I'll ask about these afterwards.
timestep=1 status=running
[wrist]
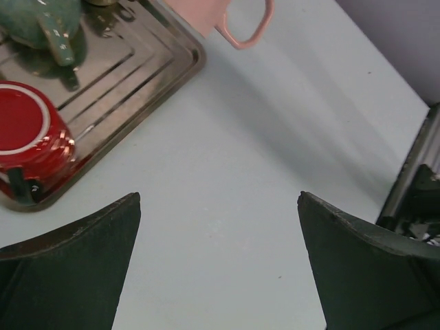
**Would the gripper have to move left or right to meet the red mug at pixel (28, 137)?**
left

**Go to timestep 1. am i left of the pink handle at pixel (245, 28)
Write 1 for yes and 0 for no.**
1

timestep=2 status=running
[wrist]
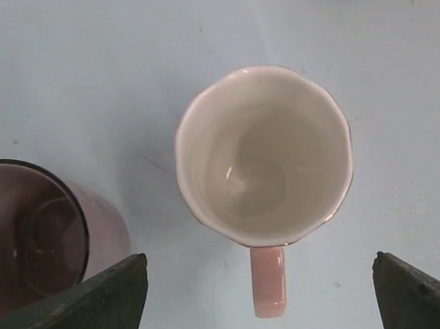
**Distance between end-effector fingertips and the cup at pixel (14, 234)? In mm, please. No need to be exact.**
200 millimetres

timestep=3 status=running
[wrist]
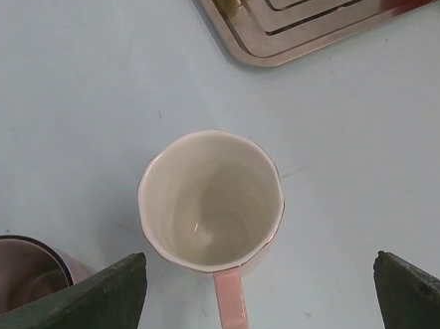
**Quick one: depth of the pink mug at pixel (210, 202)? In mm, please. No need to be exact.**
305 millimetres

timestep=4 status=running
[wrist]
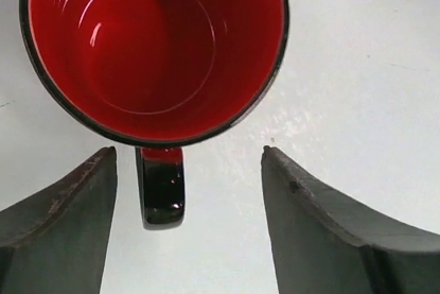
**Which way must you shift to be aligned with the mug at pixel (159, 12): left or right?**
left

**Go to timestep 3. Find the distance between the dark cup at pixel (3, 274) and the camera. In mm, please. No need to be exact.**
263 millimetres

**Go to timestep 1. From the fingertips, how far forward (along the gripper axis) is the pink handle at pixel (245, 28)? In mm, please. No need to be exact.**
423 millimetres

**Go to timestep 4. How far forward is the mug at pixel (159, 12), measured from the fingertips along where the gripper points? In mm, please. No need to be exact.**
82 millimetres

